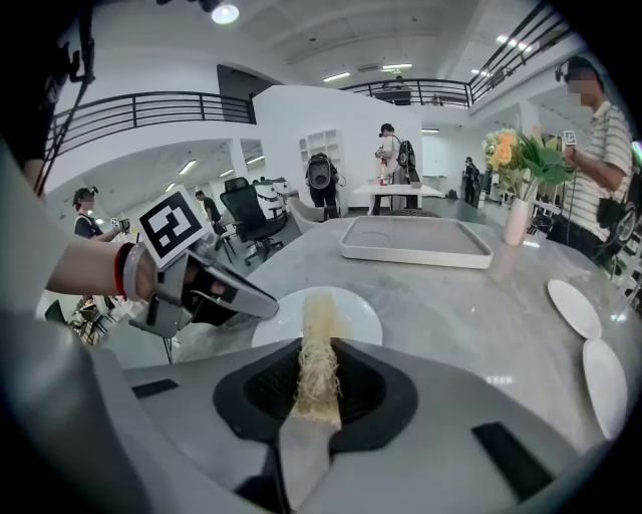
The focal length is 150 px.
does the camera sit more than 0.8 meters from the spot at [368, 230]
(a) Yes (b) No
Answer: b
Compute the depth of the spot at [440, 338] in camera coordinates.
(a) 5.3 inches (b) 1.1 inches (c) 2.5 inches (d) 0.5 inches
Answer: a
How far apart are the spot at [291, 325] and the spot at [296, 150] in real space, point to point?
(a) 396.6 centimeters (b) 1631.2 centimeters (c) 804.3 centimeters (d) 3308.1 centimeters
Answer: a
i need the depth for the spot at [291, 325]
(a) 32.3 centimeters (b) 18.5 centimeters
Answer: b
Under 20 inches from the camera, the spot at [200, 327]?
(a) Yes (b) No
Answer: a
